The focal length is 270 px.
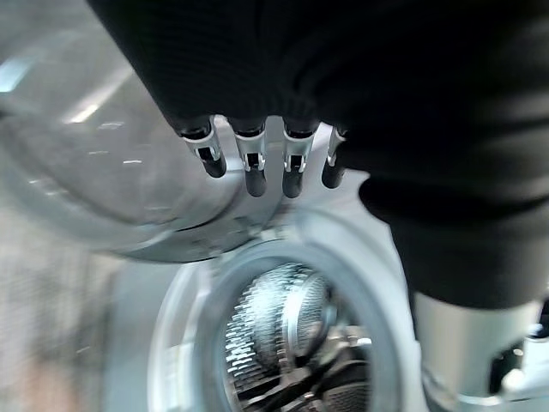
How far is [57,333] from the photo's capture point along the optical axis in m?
0.47

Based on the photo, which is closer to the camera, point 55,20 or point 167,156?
point 55,20

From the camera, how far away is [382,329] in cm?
28.1

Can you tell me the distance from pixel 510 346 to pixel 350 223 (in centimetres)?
26.0

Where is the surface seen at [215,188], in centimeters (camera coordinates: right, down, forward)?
(-8.1, -4.1, 32.9)

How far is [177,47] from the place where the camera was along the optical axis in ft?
0.20

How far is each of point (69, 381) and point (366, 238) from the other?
0.55m

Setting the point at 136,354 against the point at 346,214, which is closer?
the point at 346,214

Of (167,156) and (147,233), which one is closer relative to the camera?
(167,156)

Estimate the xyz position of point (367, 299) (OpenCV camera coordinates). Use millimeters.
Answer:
(95, 86, 295)

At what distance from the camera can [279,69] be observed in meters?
0.06

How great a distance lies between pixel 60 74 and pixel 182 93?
244mm

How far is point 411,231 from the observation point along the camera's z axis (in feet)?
0.21

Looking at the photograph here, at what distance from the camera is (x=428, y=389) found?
9.0 centimetres

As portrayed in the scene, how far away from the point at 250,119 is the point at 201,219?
0.30 meters

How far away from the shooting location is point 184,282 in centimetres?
44.2

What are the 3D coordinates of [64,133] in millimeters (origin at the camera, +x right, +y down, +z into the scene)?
(-221, -90, 272)

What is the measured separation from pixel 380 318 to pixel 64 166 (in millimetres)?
383

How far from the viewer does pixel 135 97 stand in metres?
0.25

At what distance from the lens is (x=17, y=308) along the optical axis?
1.437ft

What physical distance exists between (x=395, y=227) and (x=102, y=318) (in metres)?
0.63

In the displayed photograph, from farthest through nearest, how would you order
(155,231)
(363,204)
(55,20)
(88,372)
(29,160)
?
(88,372) > (155,231) > (29,160) > (55,20) > (363,204)

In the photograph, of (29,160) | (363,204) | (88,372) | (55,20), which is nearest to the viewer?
(363,204)
